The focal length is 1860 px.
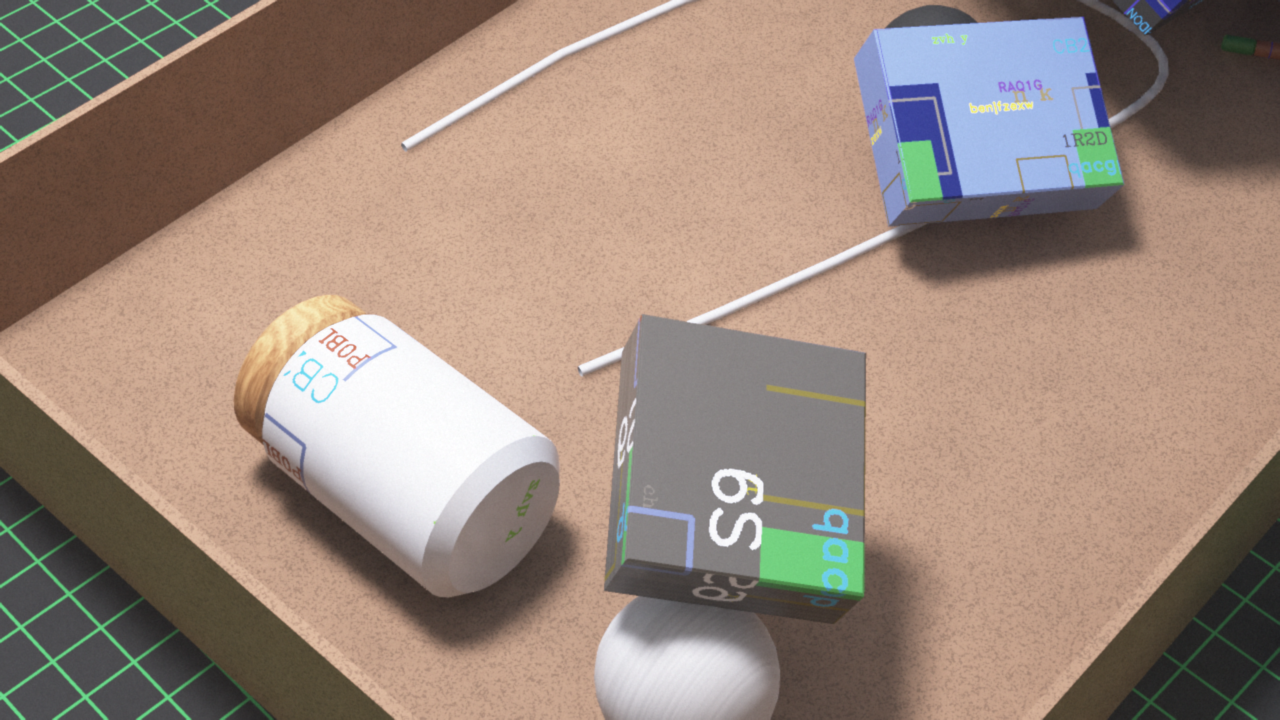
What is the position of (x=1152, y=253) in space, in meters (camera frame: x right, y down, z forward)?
(0.202, -0.042, 0.732)

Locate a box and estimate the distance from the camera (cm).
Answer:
[986,120], 70.2 cm

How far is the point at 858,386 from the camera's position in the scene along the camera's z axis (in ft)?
1.863

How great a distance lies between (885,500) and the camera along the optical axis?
0.649 m

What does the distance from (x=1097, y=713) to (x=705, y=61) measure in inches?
13.79

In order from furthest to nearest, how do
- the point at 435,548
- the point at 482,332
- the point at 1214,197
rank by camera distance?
1. the point at 1214,197
2. the point at 482,332
3. the point at 435,548

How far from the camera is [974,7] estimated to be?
833mm

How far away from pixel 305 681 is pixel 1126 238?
37.6 centimetres

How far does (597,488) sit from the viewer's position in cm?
65.1

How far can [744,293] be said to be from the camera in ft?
2.344

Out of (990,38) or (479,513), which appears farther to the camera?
(990,38)

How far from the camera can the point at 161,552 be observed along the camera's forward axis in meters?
0.576

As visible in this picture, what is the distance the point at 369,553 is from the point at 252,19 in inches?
8.60

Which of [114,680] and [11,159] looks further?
[11,159]

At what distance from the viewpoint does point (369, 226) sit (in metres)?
0.736

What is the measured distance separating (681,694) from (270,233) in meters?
0.289

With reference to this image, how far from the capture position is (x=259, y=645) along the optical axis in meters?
0.559

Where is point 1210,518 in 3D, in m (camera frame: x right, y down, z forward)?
(0.171, 0.047, 0.557)
